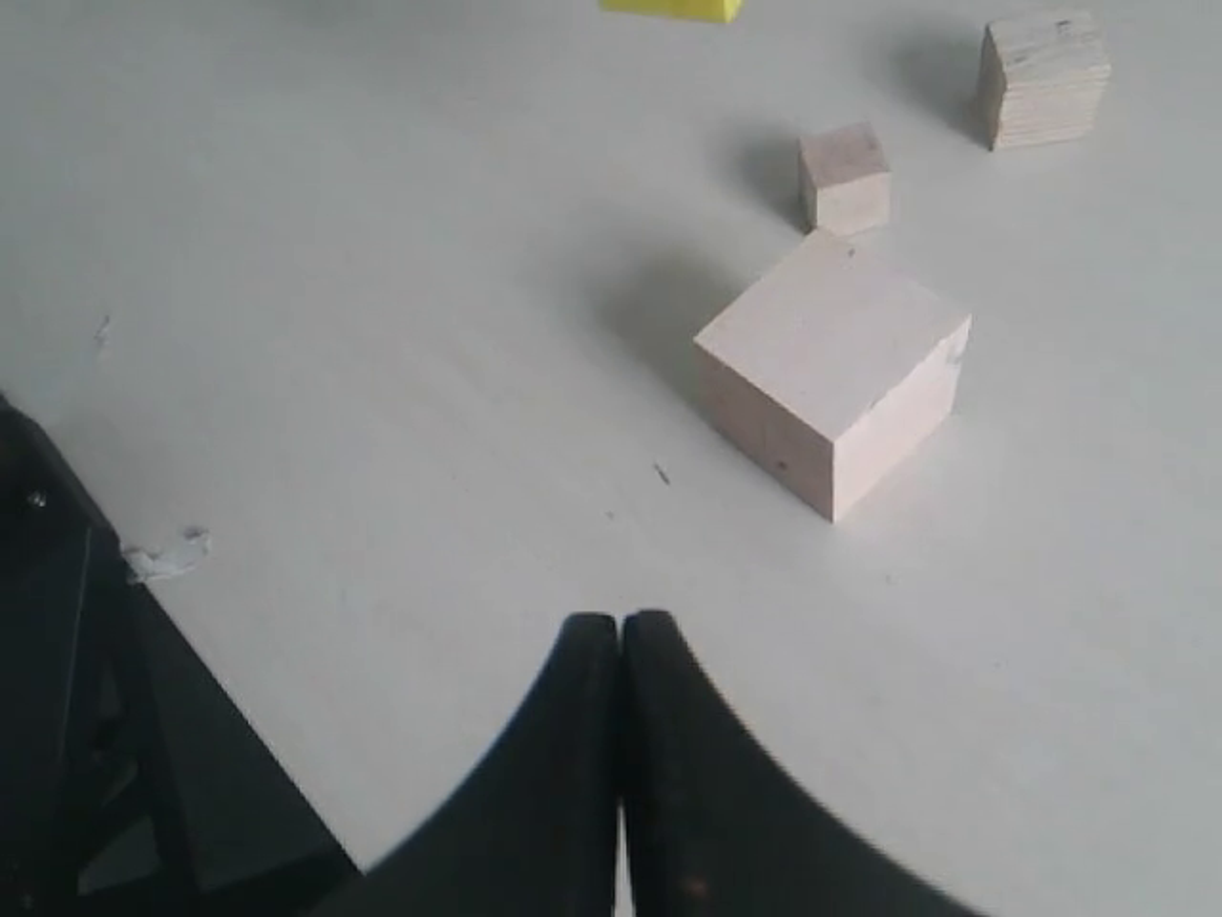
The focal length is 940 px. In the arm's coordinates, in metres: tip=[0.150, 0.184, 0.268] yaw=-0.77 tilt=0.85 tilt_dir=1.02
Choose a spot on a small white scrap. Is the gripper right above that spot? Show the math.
Small white scrap: pixel (163, 554)
Where the gripper would land: (766, 834)
Gap right in the picture ≈ -0.303 m
Gap up in the picture ≈ 0.135 m
Picture right, in the arm's axes = (cos(yaw), sin(yaw)) = (cos(-0.77), sin(-0.77)) = (0.718, -0.696)
Picture up, in the arm's axes = (-sin(yaw), cos(yaw)) = (0.696, 0.718)
Move = gap right × picture right + gap up × picture up = -0.303 × (0.718, -0.696) + 0.135 × (0.696, 0.718) = (-0.124, 0.308) m
New position = tip + move = (0.150, 0.184) + (-0.124, 0.308) = (0.026, 0.492) m
Distance to move = √((-0.124)² + 0.308²) = 0.332 m
Lined up (within 0.02 m)? 0.332 ≥ 0.02, so no
